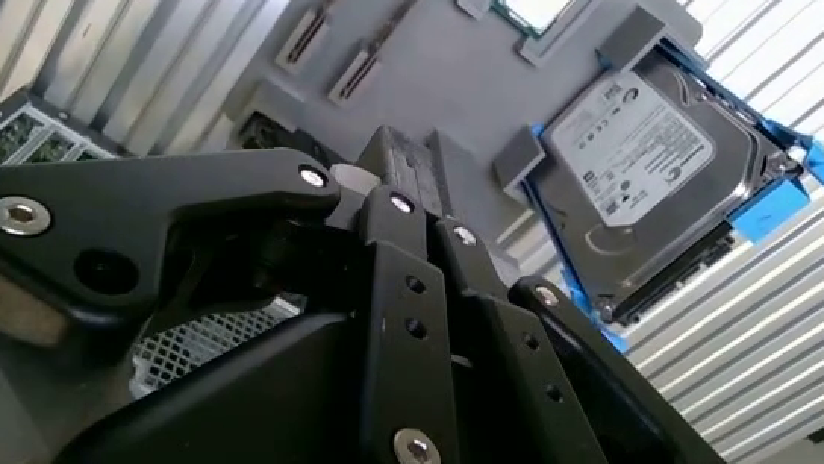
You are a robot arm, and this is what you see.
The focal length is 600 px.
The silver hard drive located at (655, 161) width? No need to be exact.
~0.10 m

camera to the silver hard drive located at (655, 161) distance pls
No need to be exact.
~0.28 m

